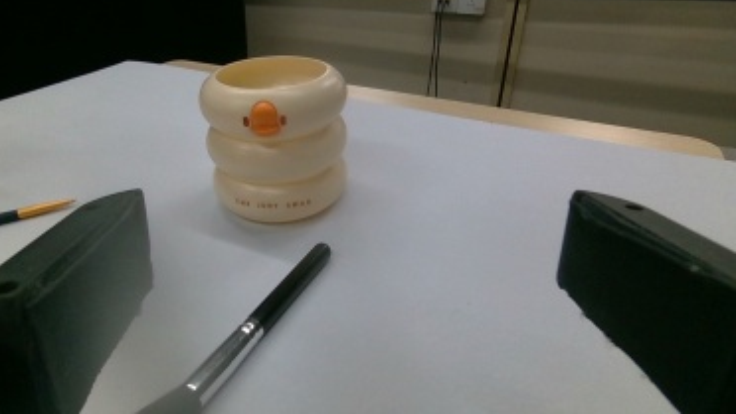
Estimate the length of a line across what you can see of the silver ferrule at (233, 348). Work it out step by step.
Real size ≈ 4.2 cm
Edges: (196, 391), (256, 323)
Size in pixels = √((256 − 196)² + (391 − 323)²) = 91 px
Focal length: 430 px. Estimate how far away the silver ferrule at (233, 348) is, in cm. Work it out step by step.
Depth = focal length × real size ÷ size in pixels = 430 × 4.2 ÷ 91 = 19.8 cm
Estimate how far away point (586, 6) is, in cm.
127.7
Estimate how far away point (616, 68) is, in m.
1.304
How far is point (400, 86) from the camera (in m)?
1.649
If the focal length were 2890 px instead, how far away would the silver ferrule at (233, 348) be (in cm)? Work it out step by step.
Depth = focal length × real size ÷ size in pixels = 2890 × 4.2 ÷ 91 = 133.4 cm
